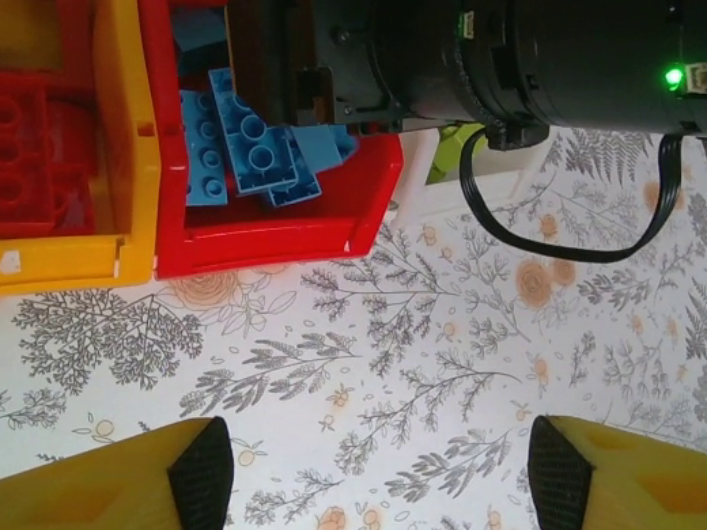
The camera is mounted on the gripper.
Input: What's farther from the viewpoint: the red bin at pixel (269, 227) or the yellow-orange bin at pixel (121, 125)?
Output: red bin
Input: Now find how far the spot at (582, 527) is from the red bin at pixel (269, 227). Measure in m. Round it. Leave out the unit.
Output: 0.22
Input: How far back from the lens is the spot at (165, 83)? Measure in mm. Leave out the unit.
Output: 220
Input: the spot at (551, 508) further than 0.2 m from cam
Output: no
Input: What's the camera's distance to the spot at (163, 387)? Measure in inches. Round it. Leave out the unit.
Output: 11
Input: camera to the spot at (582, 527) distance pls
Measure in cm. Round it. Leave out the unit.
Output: 7
